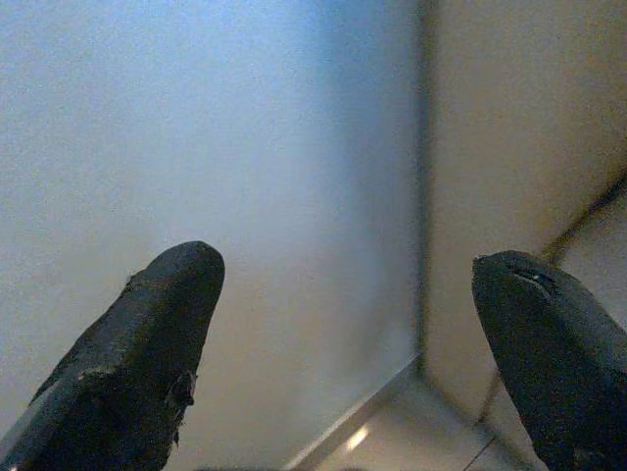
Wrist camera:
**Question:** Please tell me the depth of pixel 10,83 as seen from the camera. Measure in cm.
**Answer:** It's roughly 19.2cm from the lens.

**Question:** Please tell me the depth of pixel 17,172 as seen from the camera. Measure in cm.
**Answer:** It's roughly 21.2cm from the lens.

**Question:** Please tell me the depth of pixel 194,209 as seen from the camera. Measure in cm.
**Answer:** It's roughly 28.6cm from the lens.

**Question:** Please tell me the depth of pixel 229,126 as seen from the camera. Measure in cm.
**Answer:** It's roughly 27.5cm from the lens.

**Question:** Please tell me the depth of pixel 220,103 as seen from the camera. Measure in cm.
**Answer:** It's roughly 26.3cm from the lens.

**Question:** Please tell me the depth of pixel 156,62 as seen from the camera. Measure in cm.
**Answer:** It's roughly 22.5cm from the lens.

